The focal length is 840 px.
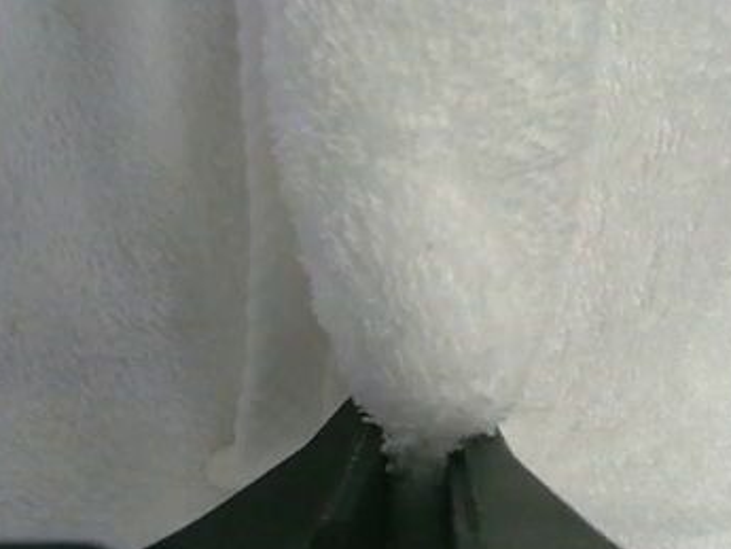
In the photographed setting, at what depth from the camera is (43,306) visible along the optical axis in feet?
0.50

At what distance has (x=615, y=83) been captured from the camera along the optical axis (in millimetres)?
213

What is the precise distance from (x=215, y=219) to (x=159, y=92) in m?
0.03

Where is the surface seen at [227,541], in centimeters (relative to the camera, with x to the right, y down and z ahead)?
(-1.3, 2.5, 8.0)

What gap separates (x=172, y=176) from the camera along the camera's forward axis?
0.16m

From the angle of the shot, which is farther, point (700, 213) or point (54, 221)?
point (700, 213)

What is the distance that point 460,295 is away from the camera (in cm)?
11.7

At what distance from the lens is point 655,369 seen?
24.0 centimetres

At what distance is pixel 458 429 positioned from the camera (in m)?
0.12

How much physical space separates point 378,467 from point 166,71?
0.273 feet

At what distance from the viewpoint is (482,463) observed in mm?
102

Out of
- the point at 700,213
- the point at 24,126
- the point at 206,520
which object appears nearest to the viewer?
the point at 206,520

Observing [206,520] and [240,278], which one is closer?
[206,520]

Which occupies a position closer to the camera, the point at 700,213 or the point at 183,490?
the point at 183,490

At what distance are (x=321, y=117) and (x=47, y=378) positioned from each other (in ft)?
0.24

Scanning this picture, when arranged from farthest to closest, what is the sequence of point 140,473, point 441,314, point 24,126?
1. point 140,473
2. point 24,126
3. point 441,314

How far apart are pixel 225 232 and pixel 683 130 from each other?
0.445ft

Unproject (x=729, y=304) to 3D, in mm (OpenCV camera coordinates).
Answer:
(115, 9, 253)

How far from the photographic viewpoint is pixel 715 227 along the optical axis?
0.24 metres

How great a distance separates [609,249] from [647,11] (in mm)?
63

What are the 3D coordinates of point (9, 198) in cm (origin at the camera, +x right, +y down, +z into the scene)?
(-5.9, -1.3, 14.6)

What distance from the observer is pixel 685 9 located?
0.22 m

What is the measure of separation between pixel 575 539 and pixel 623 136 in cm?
16.0
